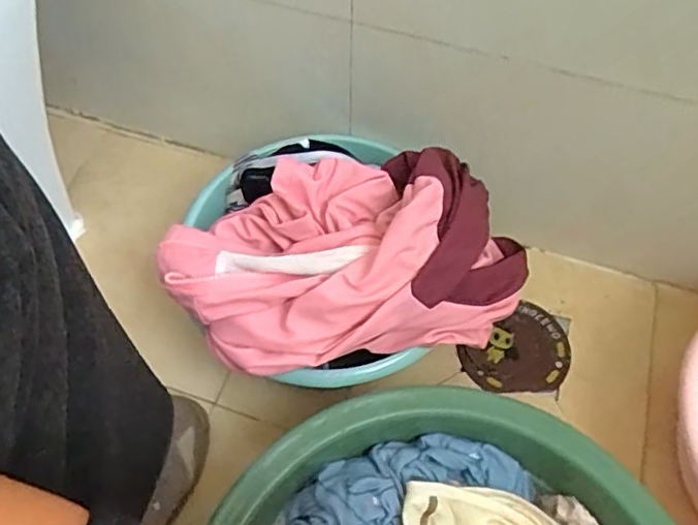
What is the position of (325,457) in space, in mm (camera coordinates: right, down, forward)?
(-19, 159, 501)

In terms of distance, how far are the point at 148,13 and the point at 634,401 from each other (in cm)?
67.8

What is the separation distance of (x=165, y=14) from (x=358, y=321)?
43.1 centimetres

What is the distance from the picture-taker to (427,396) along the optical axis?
1.644 feet

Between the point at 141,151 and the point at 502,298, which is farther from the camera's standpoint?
the point at 141,151

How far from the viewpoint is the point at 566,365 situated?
67.5cm

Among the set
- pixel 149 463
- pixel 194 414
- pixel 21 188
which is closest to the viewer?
pixel 21 188

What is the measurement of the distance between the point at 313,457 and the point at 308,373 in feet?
0.26

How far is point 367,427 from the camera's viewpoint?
1.630 ft

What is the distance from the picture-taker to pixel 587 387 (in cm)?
66.3

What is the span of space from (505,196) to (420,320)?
23.2cm

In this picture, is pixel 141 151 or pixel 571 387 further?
pixel 141 151

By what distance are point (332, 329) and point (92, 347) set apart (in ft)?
0.60

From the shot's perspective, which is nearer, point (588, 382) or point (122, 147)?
point (588, 382)

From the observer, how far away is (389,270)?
48.6 cm

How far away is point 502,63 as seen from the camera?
1.810 ft

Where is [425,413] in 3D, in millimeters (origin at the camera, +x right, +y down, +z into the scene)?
(63, 123, 501)

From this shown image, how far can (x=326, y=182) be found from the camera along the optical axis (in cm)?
54.6

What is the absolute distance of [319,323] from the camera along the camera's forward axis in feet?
1.63

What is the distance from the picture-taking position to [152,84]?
80.3cm

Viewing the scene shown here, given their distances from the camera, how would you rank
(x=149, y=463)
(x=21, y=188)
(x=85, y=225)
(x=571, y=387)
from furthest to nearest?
(x=85, y=225), (x=571, y=387), (x=149, y=463), (x=21, y=188)

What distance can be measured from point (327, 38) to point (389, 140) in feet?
0.52

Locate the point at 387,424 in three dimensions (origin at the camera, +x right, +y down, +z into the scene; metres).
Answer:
(0.032, 0.132, 0.503)
